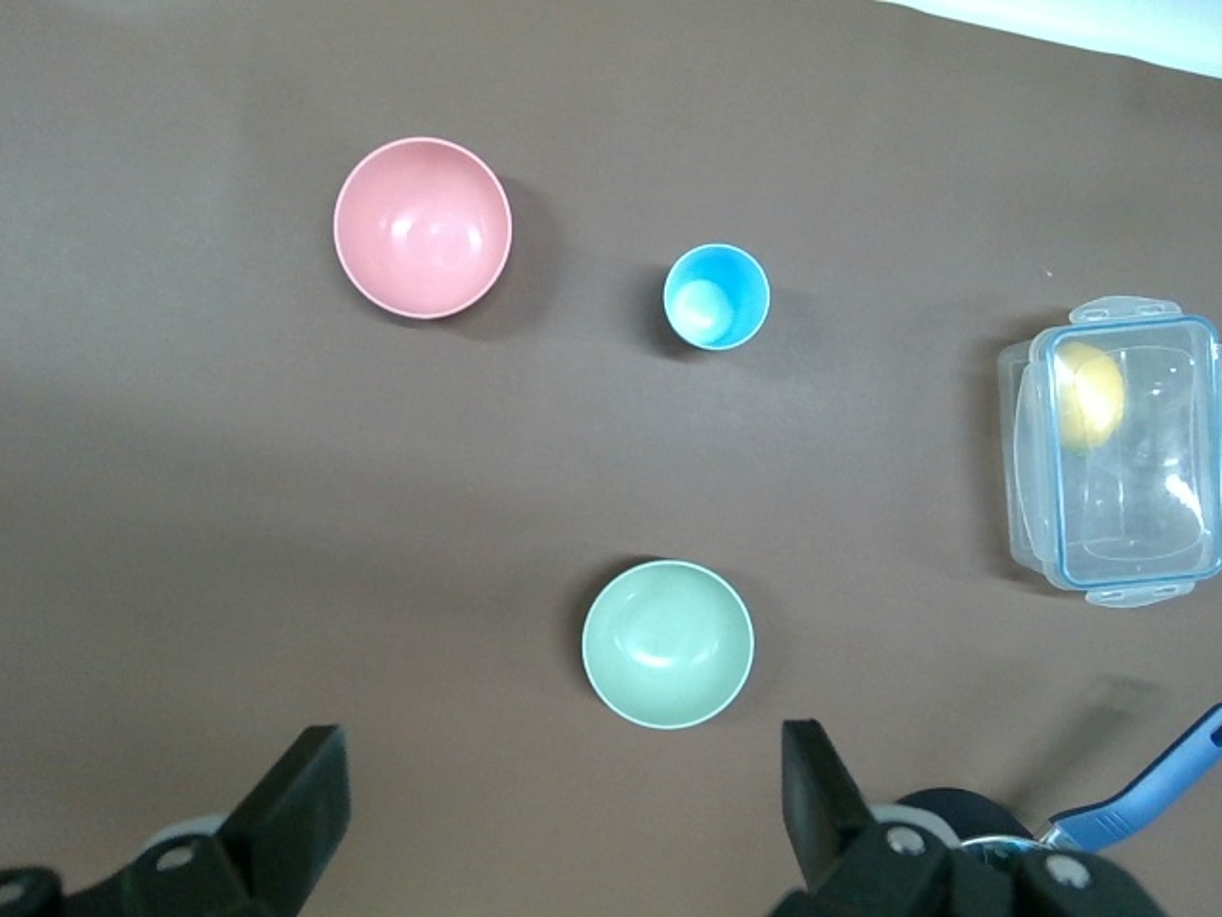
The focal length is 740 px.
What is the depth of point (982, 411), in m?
0.622
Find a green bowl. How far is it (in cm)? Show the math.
Pixel: (669, 639)
Edge pixels: (583, 644), (753, 644)
Apparent size = 753 - 583 = 170 px
Physical size ~ 13.8 cm
Distance from the camera = focal length * physical size / apparent size = 740 * 13.8 / 170 = 60.1 cm
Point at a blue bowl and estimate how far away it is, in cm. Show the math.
Pixel: (715, 295)
Edge pixels: (716, 245), (716, 348)
Apparent size = 348 - 245 = 103 px
Physical size ~ 8.3 cm
Distance from the camera = focal length * physical size / apparent size = 740 * 8.3 / 103 = 59.6 cm
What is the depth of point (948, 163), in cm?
60.7
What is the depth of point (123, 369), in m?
0.609
